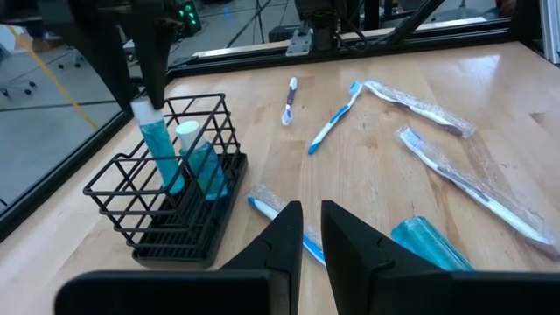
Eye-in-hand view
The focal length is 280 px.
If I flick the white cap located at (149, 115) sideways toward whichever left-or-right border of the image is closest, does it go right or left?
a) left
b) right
a
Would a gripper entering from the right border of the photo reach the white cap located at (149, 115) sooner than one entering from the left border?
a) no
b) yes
a
